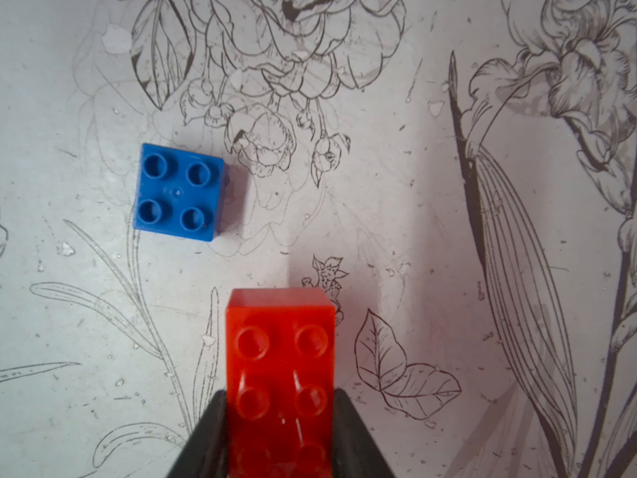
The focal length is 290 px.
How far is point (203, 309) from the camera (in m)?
0.139
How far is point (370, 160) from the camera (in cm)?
13.6
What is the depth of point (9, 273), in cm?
13.1
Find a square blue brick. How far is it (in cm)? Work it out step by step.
Location: (178, 207)
Edge pixels: (137, 186), (220, 199)
Span in pixels = sqrt((220 - 137)**2 + (199 - 186)**2) = 84 px
Actual span ~ 3.1 cm
Distance = focal length * actual span / span in pixels = 290 * 3.1 / 84 = 10.7 cm
